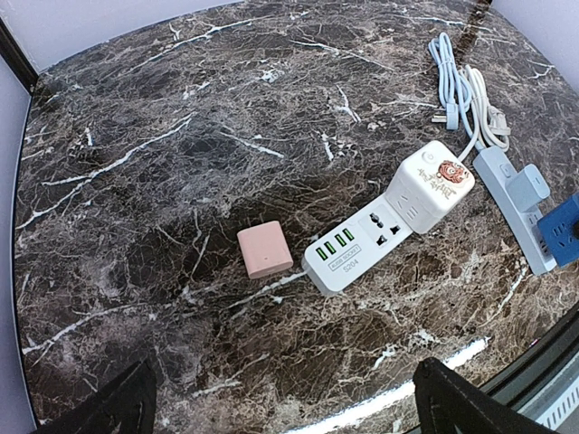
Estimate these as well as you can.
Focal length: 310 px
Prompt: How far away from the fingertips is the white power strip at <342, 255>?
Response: Estimated at 19 centimeters.

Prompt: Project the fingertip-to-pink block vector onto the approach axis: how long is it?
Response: 18 centimeters forward.

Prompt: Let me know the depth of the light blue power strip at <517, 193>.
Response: It's about 29 centimeters away.

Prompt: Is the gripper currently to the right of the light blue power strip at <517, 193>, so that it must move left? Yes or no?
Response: no

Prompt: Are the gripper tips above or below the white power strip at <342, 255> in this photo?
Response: The gripper tips appear below the white power strip at <342, 255> in the photo.

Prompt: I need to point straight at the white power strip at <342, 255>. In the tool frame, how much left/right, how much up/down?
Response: Move 5 centimeters to the right and 5 centimeters down.

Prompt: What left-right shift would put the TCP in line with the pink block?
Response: Should be 2 centimeters to the left.

